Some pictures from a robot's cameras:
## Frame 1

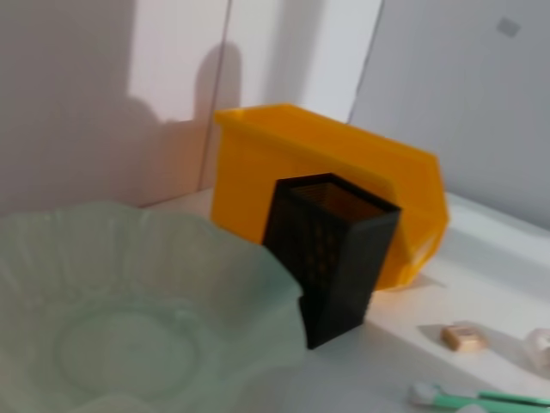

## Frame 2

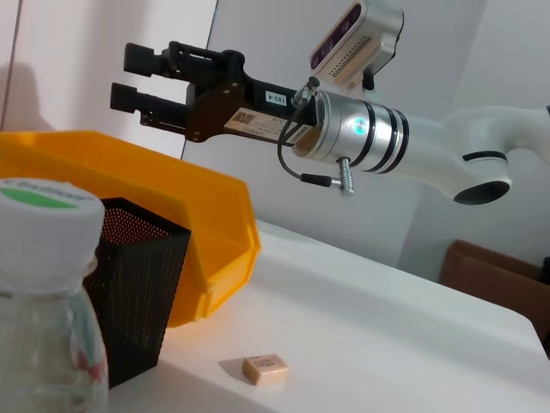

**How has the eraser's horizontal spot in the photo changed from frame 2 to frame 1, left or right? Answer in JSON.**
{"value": "right"}

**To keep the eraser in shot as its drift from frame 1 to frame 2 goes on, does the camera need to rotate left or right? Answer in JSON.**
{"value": "left"}

